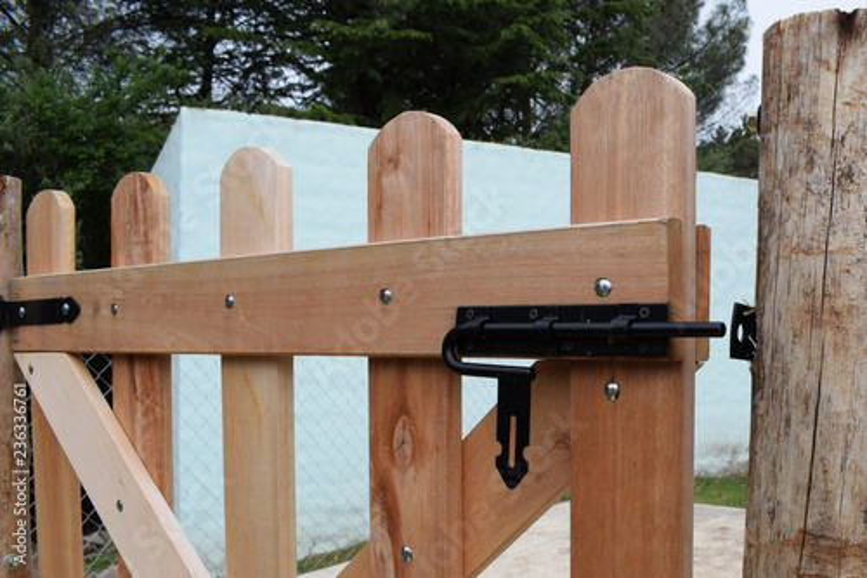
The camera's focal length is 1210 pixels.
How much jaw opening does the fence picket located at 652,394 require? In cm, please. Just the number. 9.5
